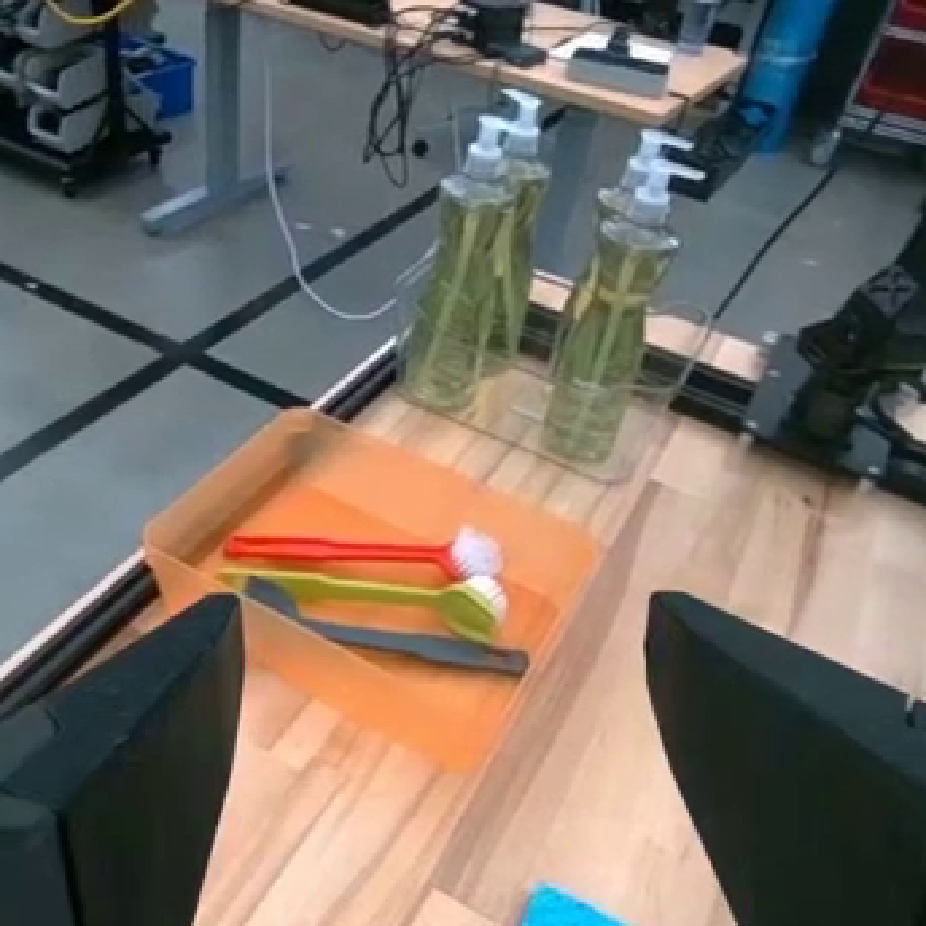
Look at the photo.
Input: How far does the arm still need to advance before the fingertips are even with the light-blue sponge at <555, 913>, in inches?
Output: About 9.8 in.
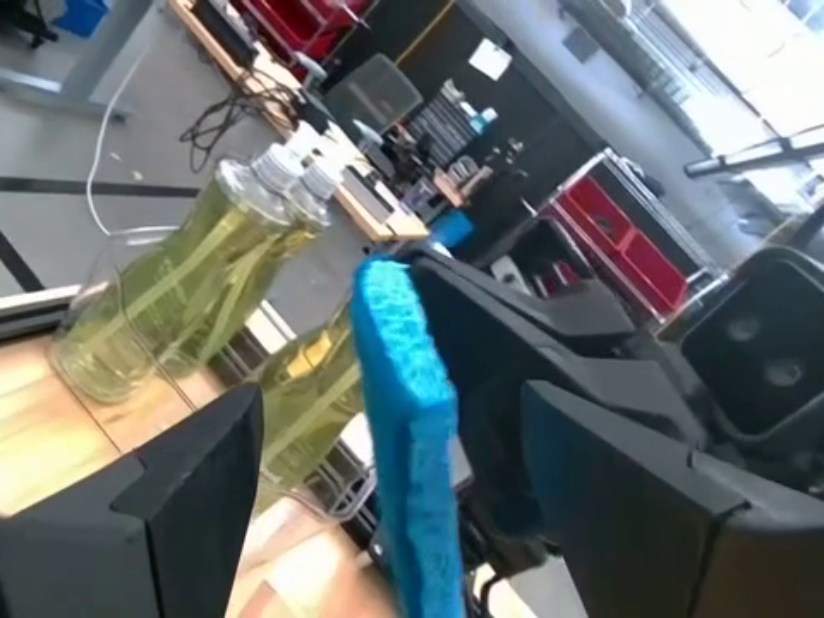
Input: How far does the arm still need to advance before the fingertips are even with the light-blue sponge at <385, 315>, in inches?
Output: About 0.8 in.
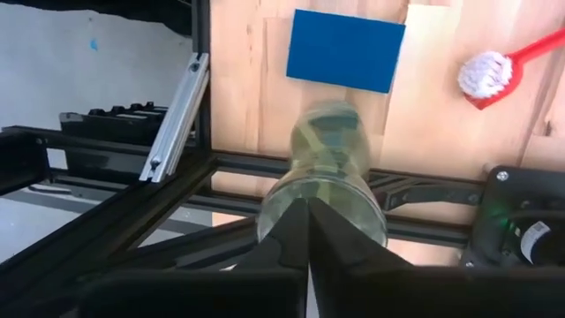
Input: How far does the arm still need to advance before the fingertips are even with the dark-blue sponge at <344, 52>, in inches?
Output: About 7.9 in.
